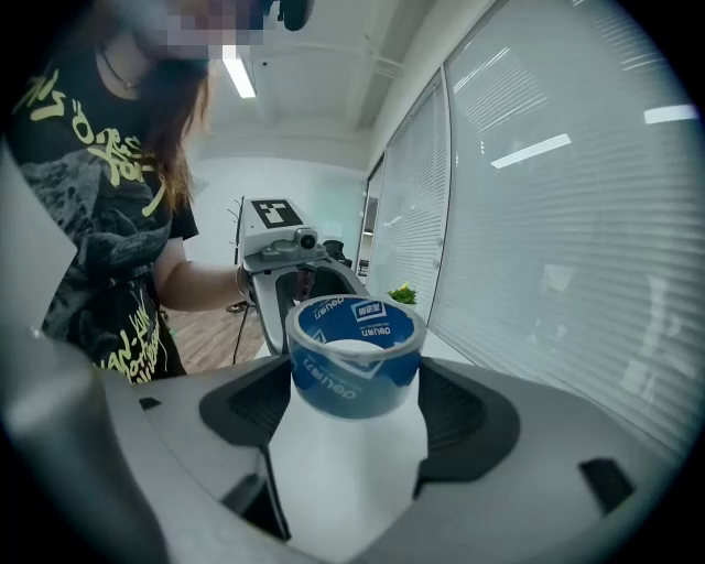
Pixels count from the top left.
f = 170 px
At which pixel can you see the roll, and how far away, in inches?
x=356, y=370, 3.0 inches
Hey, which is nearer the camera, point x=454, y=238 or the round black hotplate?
I'd need a view that shows the round black hotplate, and this one doesn't.
